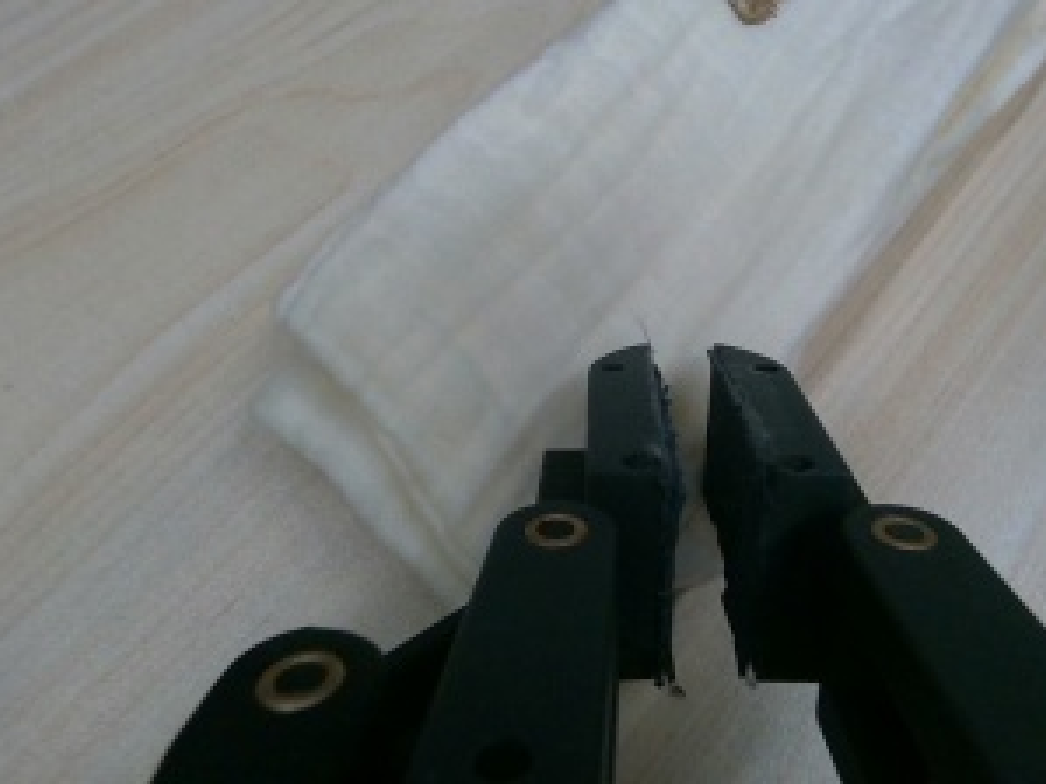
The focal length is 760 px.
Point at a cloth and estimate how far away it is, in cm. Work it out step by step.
Location: (662, 173)
Edges: (558, 46), (811, 327)
Span in pixels = sqrt((811 - 558)**2 + (327 - 46)**2) = 378 px
Actual span ~ 6.6 cm
Distance from the camera = focal length * actual span / span in pixels = 760 * 6.6 / 378 = 13.3 cm
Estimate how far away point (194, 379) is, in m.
0.120
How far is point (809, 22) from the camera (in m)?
0.152
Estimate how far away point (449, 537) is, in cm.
9.3
